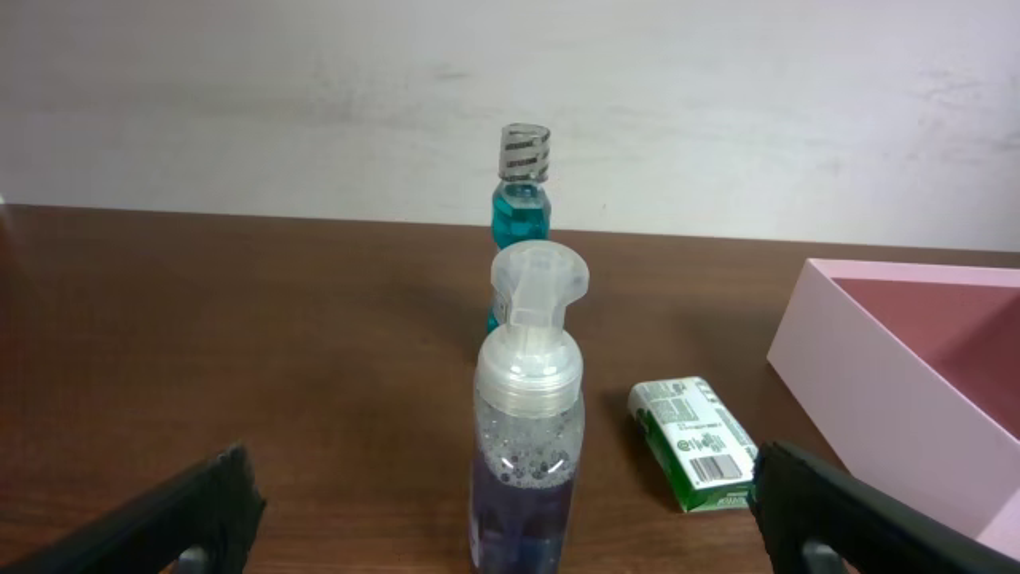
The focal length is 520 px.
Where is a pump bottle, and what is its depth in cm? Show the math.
Position in the image: (526, 431)
Edge pixels: (474, 405), (584, 409)
Size in pixels = sqrt((584 - 474)^2 + (409 - 405)^2) = 110 px
Physical size ≈ 4.1 cm
Distance from the camera = focal length * physical size / size in pixels = 520 * 4.1 / 110 = 19.4 cm
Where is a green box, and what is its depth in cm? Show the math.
Position in the image: (692, 442)
Edge pixels: (667, 380), (735, 508)
Size in pixels = sqrt((735 - 667)^2 + (508 - 380)^2) = 145 px
Physical size ≈ 8.6 cm
Distance from the camera = focal length * physical size / size in pixels = 520 * 8.6 / 145 = 30.8 cm
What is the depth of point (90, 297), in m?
0.439
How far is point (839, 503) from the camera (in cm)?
7.2
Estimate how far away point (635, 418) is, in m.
0.345
